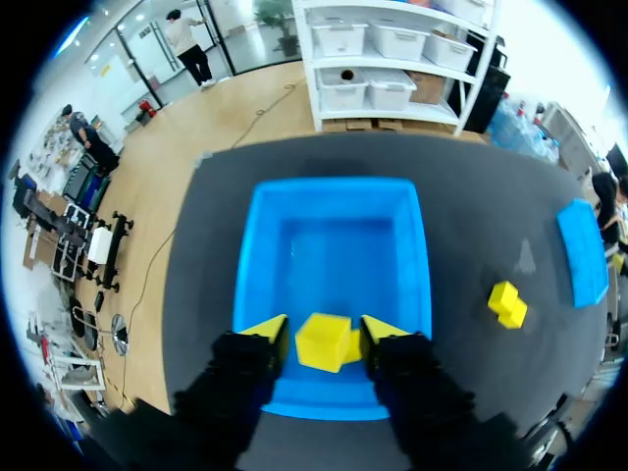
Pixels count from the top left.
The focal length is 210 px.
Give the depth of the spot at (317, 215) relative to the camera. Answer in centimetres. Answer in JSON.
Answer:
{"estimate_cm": 25.5}
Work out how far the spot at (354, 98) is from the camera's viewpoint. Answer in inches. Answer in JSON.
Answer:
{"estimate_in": 42.4}
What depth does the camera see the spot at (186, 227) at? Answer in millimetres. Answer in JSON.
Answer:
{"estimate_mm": 288}
